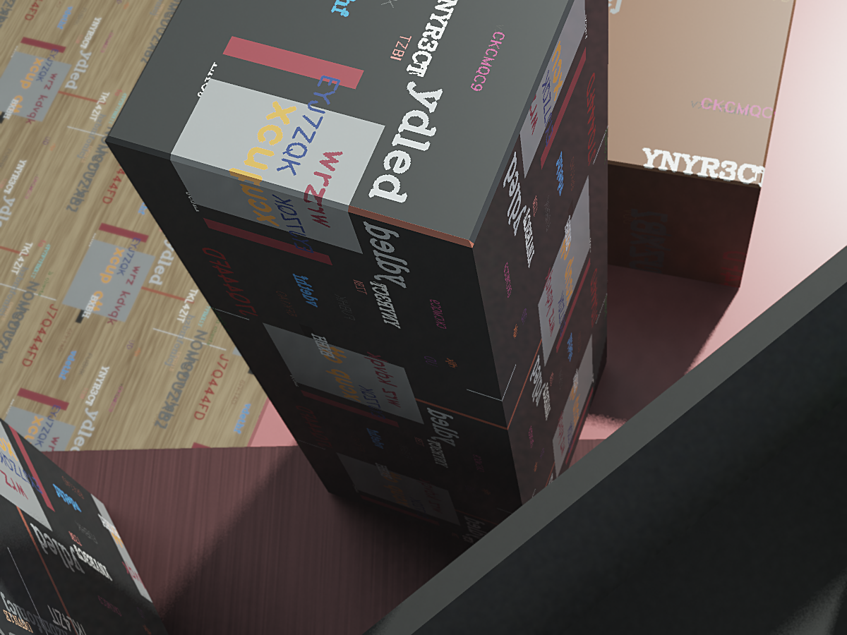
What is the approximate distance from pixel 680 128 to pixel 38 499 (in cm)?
20.4

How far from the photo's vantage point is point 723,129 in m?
0.38

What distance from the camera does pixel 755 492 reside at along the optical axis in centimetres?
40.0

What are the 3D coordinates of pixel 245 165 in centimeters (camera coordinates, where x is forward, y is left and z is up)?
(22.4, 3.0, 2.6)

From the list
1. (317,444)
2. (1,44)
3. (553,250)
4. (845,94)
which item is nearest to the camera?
(553,250)

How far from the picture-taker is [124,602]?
1.217 feet

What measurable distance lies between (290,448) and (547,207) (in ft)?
0.62

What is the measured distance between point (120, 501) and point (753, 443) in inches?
7.81

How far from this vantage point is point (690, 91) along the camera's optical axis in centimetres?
38.8

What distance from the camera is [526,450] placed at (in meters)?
0.33

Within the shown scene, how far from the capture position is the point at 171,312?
1500 mm

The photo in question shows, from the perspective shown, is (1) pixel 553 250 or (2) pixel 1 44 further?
(2) pixel 1 44

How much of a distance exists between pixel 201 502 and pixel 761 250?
0.20m

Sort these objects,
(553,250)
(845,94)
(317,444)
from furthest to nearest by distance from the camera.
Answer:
(845,94) → (317,444) → (553,250)

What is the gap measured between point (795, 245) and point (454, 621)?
0.668 ft

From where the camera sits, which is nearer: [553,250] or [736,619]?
[553,250]

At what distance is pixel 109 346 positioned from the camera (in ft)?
4.89

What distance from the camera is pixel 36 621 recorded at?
0.905 feet

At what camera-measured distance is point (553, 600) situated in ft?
1.14

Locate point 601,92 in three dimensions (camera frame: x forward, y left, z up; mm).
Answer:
(281, -37, 47)

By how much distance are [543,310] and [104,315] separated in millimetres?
1278

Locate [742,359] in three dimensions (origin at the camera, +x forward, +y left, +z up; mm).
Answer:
(294, -70, -9)
